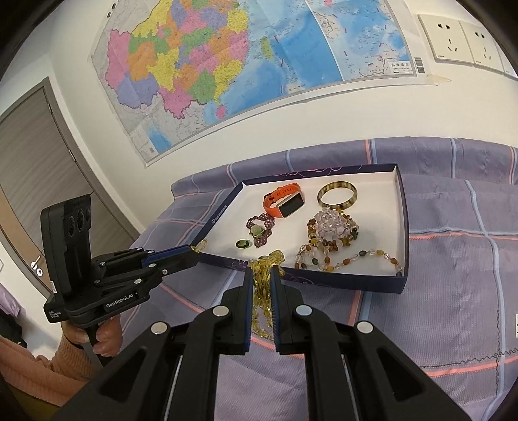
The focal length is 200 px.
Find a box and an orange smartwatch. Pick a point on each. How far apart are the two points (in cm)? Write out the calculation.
Box: pixel (378, 211), depth ≈ 22.6 cm
Orange smartwatch: pixel (283, 208), depth ≈ 29.1 cm
Difference across the image ≈ 12.0 cm
Depth difference = 29.1 - 22.6 = 6.5 cm
Total distance = √(difference across the image² + depth difference²) = √(12.0² + 6.5²) = 13.6 cm
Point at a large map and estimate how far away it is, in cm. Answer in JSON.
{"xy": [178, 67], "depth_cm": 33.9}
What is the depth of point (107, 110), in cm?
56.5
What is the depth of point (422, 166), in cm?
24.7
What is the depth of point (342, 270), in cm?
19.4
